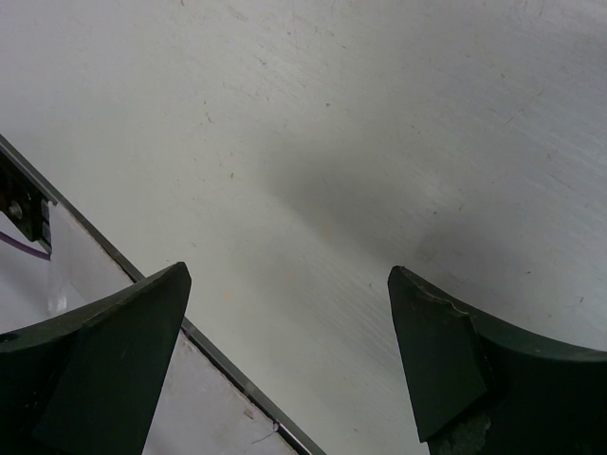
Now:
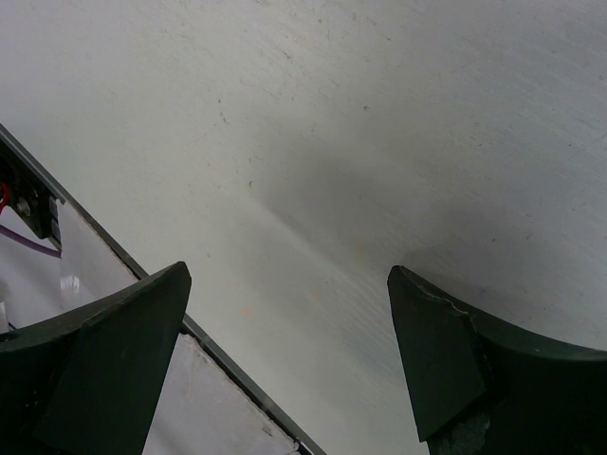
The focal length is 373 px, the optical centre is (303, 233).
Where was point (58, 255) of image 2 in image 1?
[47, 257]
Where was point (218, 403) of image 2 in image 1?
[202, 392]
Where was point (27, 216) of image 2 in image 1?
[19, 219]
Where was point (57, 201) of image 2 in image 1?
[49, 203]
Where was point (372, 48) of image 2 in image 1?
[331, 55]
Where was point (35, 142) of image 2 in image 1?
[30, 147]
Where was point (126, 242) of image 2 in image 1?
[116, 238]
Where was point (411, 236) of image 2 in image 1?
[368, 214]
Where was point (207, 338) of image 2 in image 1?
[192, 328]
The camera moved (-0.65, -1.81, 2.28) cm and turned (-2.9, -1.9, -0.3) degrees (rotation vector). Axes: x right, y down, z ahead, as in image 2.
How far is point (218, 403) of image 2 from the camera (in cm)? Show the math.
Match in image 1: (202, 392)
Lens distortion: small
Without the rotation = (202, 392) rotated by (2.9, 1.9, 0.3) degrees = (216, 368)
Parallax in y = 368 − 403 = -35 px
Pixels from centre = 368 − 233 = 135 px
Depth = (focal length × move down − pixels from centre × move ahead) ÷ parallax = (373 × (-1.81) − 135 × 2.28) ÷ (-35) = (-675.13 − 307.8) ÷ (-35) = -982.93 ÷ (-35) = 28.1 cm
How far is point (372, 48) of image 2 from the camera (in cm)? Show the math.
Match in image 1: (331, 55)
Lens distortion: small
Without the rotation = (331, 55) rotated by (2.9, 1.9, 0.3) degrees = (345, 31)
Parallax in x = 345 − 372 = -27 px
Pixels from centre = 345 − 303 = 42 px
Depth = (focal length × move right − pixels from centre × move ahead) ÷ parallax = (373 × (-0.65) − 42 × 2.28) ÷ (-27) = (-242.45 − 95.76) ÷ (-27) = -338.21 ÷ (-27) = 12.5 cm
